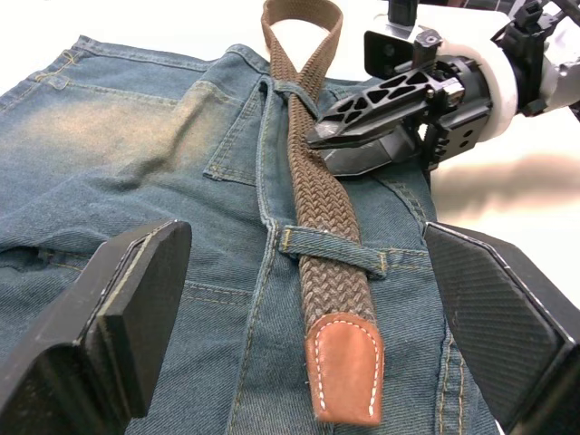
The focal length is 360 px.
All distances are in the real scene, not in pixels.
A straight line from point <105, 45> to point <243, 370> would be 335 mm long.
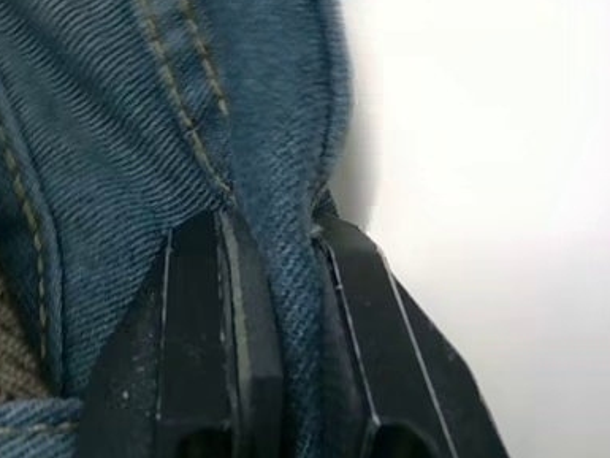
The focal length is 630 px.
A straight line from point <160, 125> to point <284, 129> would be 22 mm long.
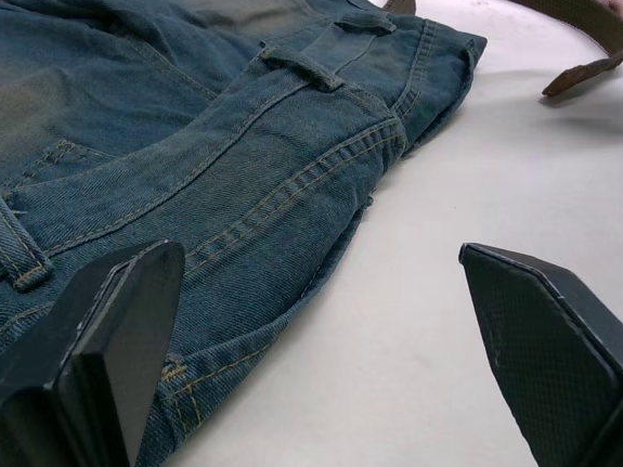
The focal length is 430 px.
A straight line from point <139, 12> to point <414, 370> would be 335 mm long.
